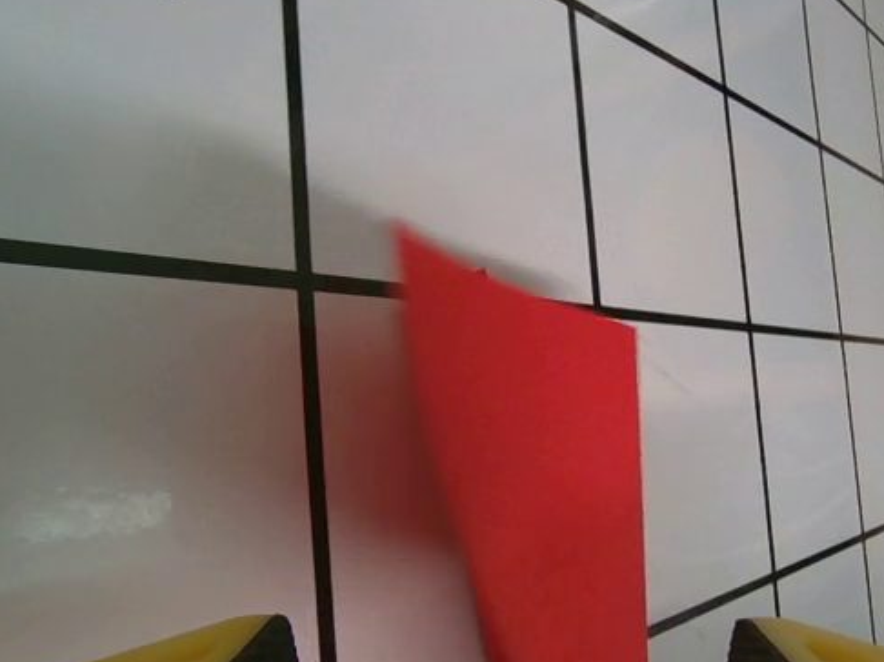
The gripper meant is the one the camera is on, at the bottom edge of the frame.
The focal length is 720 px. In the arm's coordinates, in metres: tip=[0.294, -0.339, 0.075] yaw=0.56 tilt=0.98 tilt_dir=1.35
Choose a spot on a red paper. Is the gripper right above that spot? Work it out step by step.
Red paper: at (555, 601)
Going straight down, the gripper lands at: (266, 606)
Error right in the image: about 0.075 m
Error up in the image: about -0.005 m
Image right, in the arm's axes = (cos(yaw), sin(yaw)) = (cos(0.56), sin(0.56)) = (0.847, 0.531)
Image up, in the arm's axes = (-sin(yaw), cos(yaw)) = (-0.531, 0.847)
Move = error right * image right + error up * image up = 0.075 * (0.847, 0.531) + (-0.005) * (-0.531, 0.847) = (0.066, 0.036) m
Goal = tip + move = (0.294, -0.339) + (0.066, 0.036) = (0.360, -0.303) m
Distance to move = sqrt(0.066^2 + 0.036^2) = 0.075 m
Lined up (within 0.02 m)? 0.075 >= 0.02, so no
